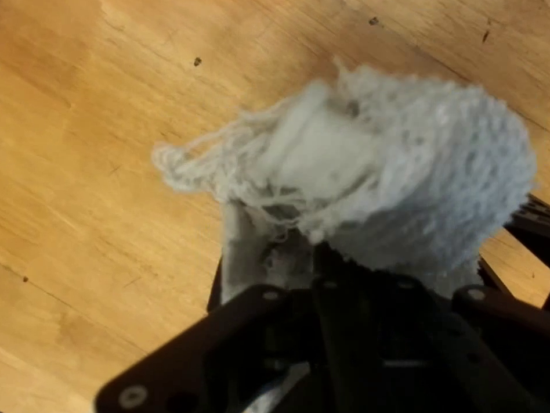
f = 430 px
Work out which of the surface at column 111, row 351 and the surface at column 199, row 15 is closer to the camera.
The surface at column 199, row 15.
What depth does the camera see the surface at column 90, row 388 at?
37.8 cm.
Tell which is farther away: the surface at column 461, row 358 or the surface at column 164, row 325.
The surface at column 164, row 325.
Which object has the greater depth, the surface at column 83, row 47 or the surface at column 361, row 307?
The surface at column 83, row 47.
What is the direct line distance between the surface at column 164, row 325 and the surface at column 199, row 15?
23.6 cm.
